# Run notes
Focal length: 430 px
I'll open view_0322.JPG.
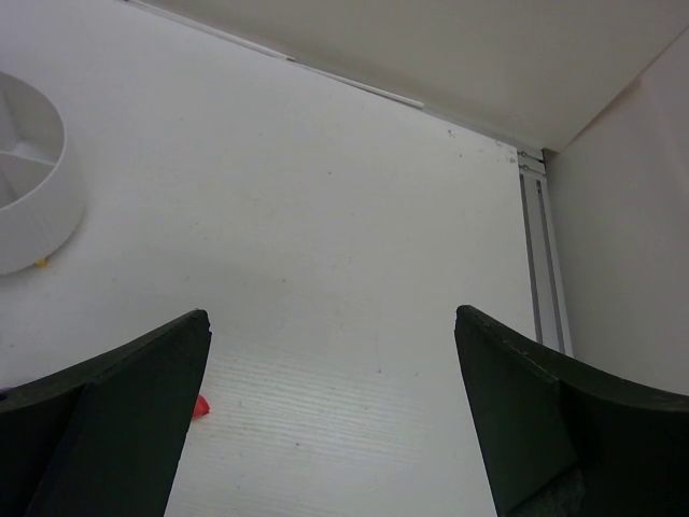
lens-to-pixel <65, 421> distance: 7.4 cm
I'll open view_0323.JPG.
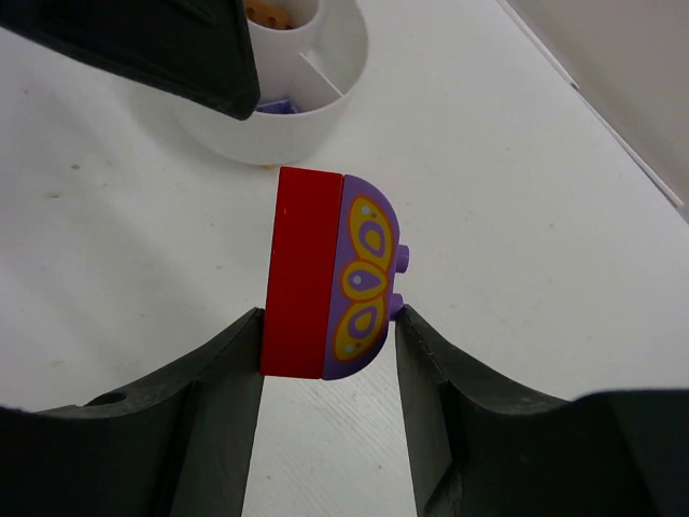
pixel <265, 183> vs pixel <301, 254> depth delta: 23.2 cm
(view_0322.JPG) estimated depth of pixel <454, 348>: 43.0 cm
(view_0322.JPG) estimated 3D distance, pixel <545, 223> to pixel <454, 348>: 27.4 cm
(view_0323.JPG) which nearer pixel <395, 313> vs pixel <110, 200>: Pixel <395, 313>
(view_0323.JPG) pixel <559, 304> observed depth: 42.0 cm
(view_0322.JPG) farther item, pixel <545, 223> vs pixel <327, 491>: Pixel <545, 223>
